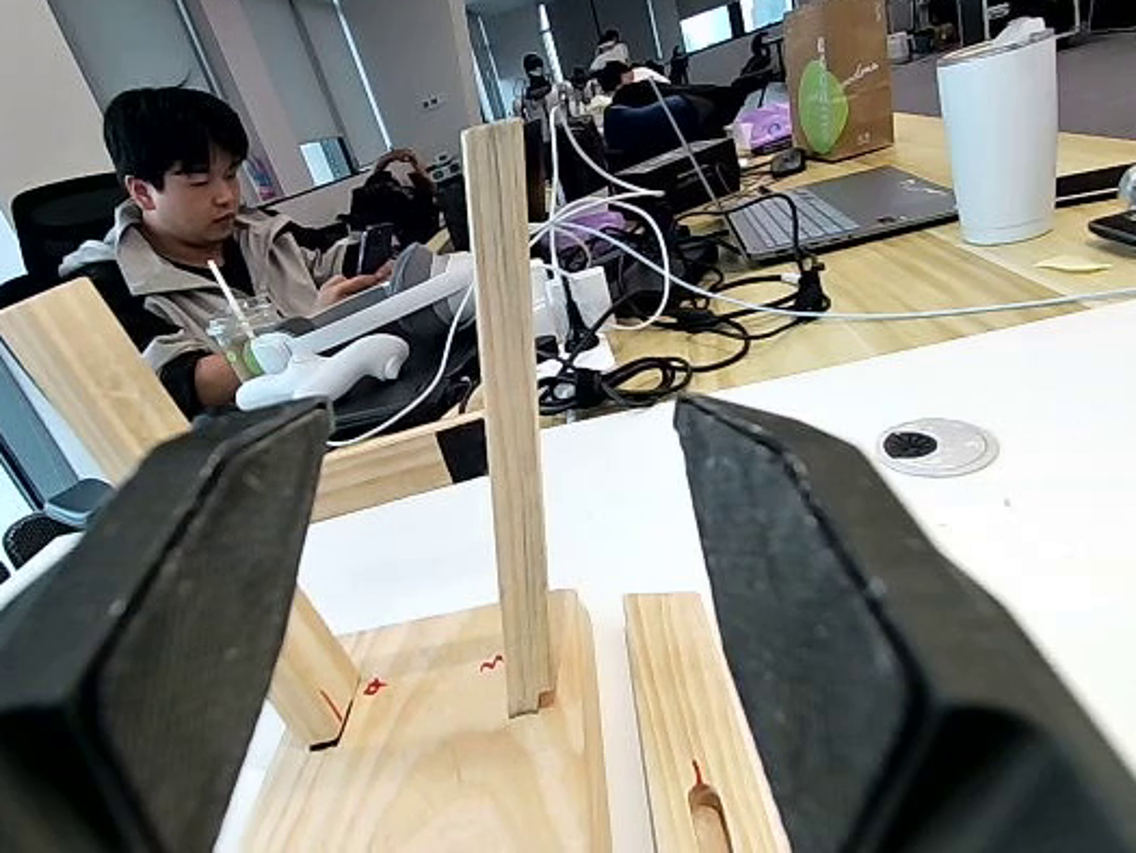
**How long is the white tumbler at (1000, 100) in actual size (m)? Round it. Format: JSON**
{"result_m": 0.17}

